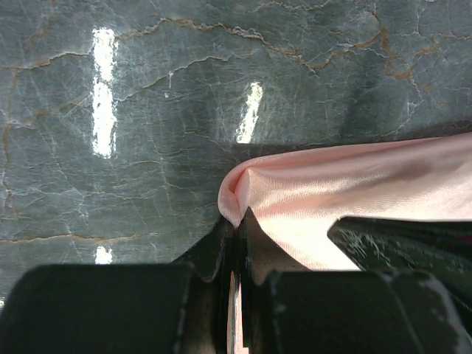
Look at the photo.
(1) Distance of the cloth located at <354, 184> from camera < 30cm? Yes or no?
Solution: Yes.
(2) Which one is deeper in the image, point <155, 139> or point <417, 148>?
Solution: Between point <417, 148> and point <155, 139>, the one lying at greater depth is point <417, 148>.
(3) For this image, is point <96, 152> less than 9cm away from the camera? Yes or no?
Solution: No.
